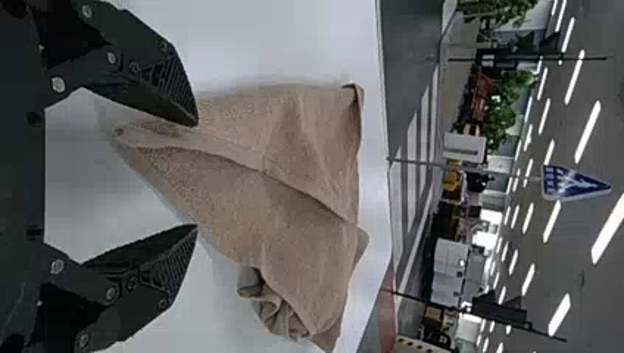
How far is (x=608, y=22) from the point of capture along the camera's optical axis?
18.194 feet

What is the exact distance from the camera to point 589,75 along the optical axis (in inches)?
232.59

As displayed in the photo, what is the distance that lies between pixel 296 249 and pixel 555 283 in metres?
7.046

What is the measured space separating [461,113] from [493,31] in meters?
2.322

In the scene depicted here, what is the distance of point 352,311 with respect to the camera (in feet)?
2.170

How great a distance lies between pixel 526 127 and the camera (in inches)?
367.91

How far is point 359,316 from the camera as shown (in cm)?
71.3

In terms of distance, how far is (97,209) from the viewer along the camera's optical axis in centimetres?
18.3

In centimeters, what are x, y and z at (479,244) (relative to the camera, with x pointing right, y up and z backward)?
(478.5, -200.1, -908.8)

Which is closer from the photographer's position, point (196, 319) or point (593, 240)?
point (196, 319)

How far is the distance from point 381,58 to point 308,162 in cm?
313.4

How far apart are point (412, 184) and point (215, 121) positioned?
556.8cm

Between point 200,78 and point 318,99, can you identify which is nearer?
point 200,78

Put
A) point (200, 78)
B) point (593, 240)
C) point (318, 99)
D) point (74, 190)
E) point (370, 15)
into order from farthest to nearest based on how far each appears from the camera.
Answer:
point (593, 240)
point (370, 15)
point (318, 99)
point (200, 78)
point (74, 190)

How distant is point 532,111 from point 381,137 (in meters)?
10.776

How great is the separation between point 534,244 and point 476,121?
12.894 feet

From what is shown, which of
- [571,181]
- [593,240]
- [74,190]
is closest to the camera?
[74,190]

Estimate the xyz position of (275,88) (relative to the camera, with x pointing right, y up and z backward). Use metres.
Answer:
(-0.035, 0.083, -0.308)

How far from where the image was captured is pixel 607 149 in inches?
186.03

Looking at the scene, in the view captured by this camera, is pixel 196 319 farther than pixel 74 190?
Yes

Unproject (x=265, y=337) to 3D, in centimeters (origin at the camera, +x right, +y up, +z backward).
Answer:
(-5.5, -19.3, -37.7)

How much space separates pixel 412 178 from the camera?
5.442 meters

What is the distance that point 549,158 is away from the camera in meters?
7.599
